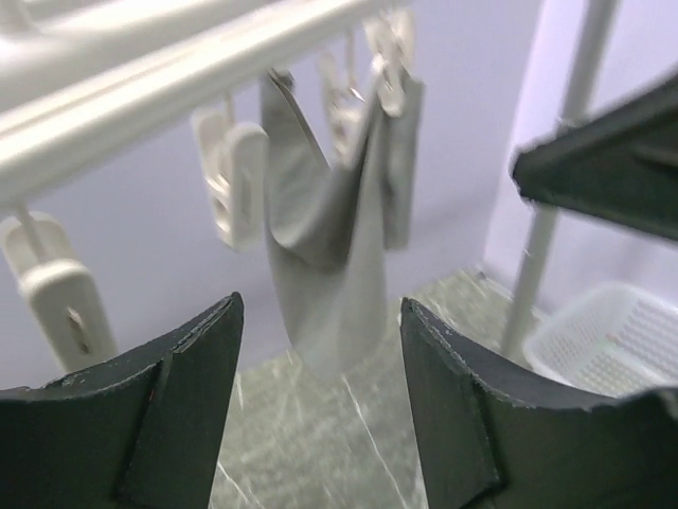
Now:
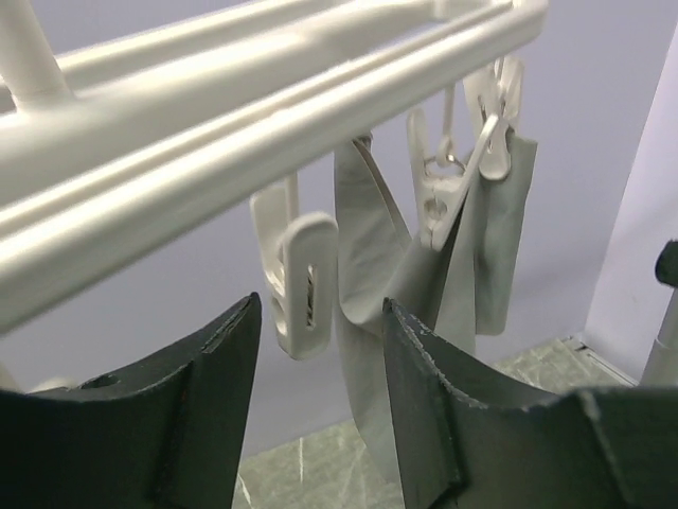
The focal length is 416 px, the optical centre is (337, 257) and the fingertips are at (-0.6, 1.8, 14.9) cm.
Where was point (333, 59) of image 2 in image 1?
[256, 6]
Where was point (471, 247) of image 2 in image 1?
[378, 174]
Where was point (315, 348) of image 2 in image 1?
[250, 242]
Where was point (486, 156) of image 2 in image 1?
[386, 93]
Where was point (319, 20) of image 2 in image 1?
out of view
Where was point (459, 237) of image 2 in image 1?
[367, 164]
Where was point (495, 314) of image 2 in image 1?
[399, 229]
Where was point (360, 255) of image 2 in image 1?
[287, 186]
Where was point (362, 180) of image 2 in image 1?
[286, 120]
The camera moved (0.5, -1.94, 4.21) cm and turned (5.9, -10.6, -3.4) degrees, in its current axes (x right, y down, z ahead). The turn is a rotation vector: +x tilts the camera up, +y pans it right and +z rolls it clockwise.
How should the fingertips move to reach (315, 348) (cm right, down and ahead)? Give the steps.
In image 1: (250, 242)
Lens distortion: small
With the camera's turn undone = (250, 242) rotated by (-5.9, 10.6, 3.4) degrees = (328, 282)
Shift in y = 282 - 348 = -66 px
Pixels from centre = 282 - 257 = 25 px
Depth = (focal length * move down - pixels from centre * move ahead) / shift = (416 * (-1.94) - 25 * 4.21) / (-66) = (-807.04 - 105.25) / (-66) = -912.29 / (-66) = 13.8 cm
Right of the camera = (x - centre x) * depth / focal length = (315 - 337) * 13.8 / 416 = -0.7 cm
Down from the camera = (y - centre y) * depth / focal length = (348 - 257) * 13.8 / 416 = 3.0 cm
From the fingertips = (right, down, depth) - fingertips = (-0.7, 3.0, 13.8) - (-0.6, 1.8, 14.9) = (-0.1, 1.2, -1.1) cm
Between the fingers? yes
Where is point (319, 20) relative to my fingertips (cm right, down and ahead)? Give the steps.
In image 1: out of view, so can't triangulate
Estimated depth ≈ 16.0 cm
Right of the camera = (x - centre x) * depth / focal length = (319 - 337) * 16.0 / 416 = -0.7 cm
Down from the camera = (y - centre y) * depth / focal length = (20 - 257) * 16.0 / 416 = -9.1 cm
From the fingertips = (right, down, depth) - fingertips = (-0.7, -9.1, 16.0) - (-0.6, 1.8, 14.9) = (-0.1, -10.9, 1.1) cm
Between the fingers? no
